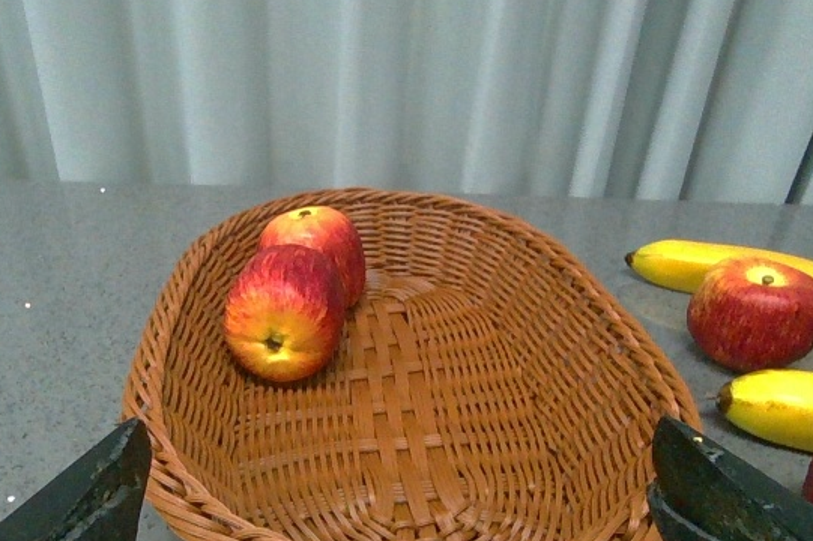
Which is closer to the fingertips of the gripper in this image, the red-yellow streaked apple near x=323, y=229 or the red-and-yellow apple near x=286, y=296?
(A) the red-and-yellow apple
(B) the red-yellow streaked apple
A
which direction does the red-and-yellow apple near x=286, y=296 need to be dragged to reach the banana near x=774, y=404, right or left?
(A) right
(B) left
A
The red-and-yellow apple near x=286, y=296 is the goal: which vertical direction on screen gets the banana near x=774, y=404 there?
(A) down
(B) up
B
